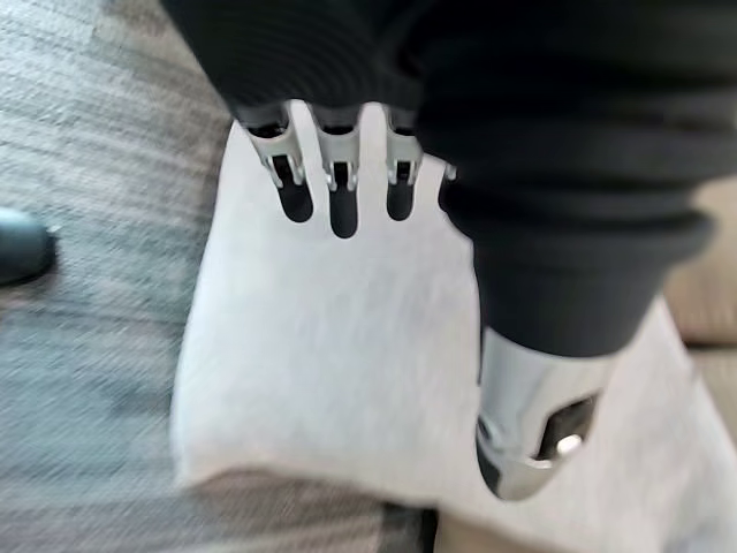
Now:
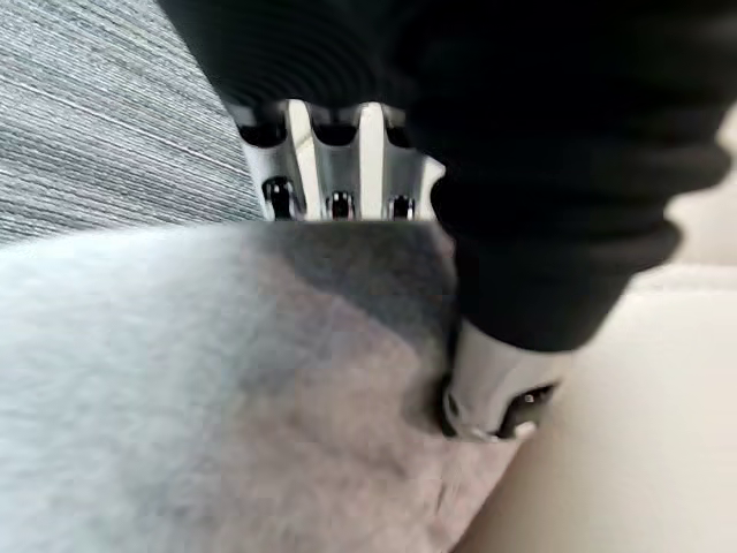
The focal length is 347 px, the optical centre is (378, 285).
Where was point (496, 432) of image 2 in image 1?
on the gripper
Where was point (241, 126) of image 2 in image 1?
on the gripper
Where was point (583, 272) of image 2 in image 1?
on the gripper
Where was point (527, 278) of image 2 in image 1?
on the gripper
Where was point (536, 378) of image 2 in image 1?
on the gripper
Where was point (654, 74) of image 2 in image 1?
on the gripper
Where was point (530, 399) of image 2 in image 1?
on the gripper
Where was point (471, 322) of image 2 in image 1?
on the gripper
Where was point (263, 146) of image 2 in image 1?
on the gripper
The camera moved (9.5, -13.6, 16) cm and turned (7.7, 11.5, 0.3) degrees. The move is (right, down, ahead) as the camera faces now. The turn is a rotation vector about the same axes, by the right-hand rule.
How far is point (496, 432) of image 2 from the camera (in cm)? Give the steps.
Match in image 1: it moves with the camera, so can't triangulate
Depth ≈ 9.3 cm
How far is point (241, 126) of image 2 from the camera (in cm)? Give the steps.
Match in image 1: it moves with the camera, so can't triangulate
Depth ≈ 10.9 cm
